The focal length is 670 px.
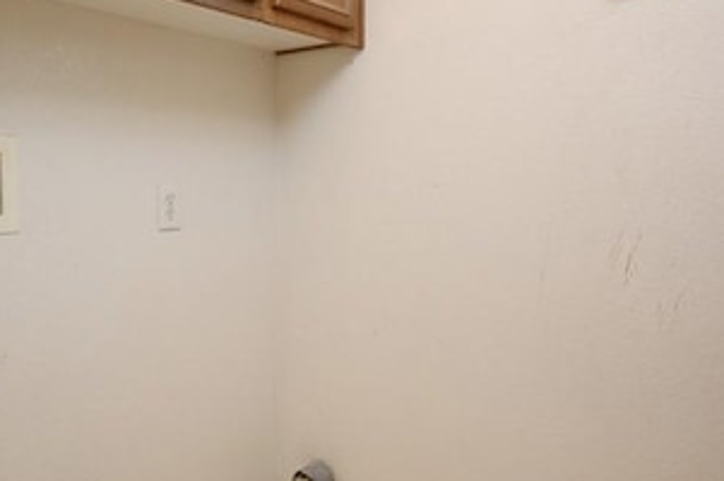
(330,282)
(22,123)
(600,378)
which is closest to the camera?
(22,123)

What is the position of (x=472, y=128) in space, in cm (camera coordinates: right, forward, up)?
(27, 172, 29)

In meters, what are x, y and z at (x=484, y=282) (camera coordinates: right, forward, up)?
(0.30, 1.74, -0.10)

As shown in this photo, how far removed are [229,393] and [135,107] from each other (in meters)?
0.87

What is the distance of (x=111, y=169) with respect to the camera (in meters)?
1.57

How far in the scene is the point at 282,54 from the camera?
2.01 m

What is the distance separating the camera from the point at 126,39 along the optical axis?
5.16 feet

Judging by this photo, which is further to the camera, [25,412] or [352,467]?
[352,467]

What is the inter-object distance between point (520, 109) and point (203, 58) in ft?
2.78

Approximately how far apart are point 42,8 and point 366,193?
952 mm

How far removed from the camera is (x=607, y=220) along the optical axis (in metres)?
1.58

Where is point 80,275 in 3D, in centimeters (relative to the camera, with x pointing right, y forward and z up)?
(-67, 151, -8)

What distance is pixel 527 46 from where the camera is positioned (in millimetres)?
1633

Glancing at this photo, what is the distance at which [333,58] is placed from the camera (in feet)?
6.27

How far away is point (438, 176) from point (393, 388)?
611 millimetres

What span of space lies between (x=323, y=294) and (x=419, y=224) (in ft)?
1.28

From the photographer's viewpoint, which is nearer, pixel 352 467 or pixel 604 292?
pixel 604 292

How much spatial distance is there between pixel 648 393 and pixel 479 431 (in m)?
0.43

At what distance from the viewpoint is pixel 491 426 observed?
1.77 meters

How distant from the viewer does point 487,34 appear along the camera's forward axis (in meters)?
1.68

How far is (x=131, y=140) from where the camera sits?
1611 millimetres

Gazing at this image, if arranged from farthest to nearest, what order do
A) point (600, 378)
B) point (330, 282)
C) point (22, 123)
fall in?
point (330, 282)
point (600, 378)
point (22, 123)
